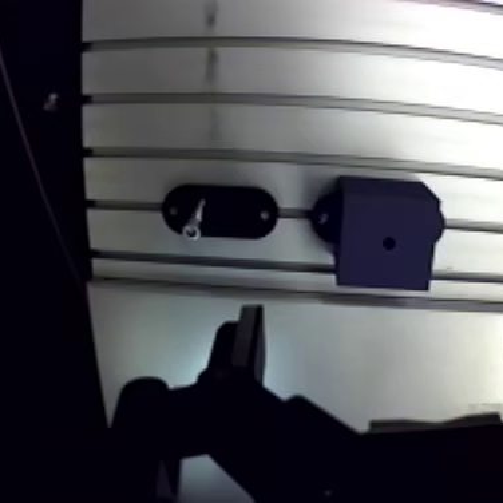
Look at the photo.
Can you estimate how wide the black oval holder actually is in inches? 1.8
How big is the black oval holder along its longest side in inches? 4.2
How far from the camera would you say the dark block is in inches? 15.2
